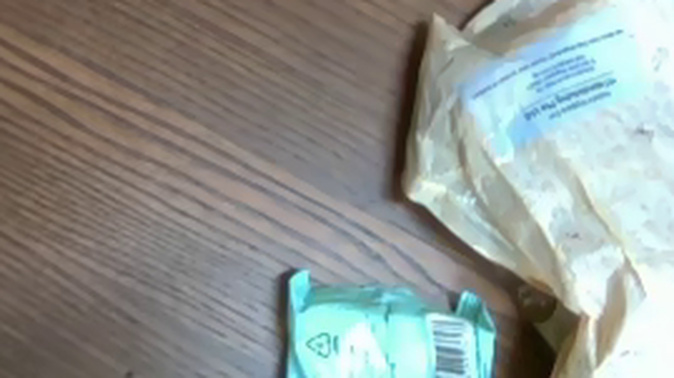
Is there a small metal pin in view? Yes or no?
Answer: no
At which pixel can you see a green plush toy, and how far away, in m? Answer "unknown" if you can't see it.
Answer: unknown
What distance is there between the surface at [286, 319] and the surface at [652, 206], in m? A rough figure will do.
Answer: 0.14
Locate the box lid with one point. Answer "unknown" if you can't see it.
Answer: unknown
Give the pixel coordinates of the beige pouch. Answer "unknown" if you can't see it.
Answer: [647, 186]
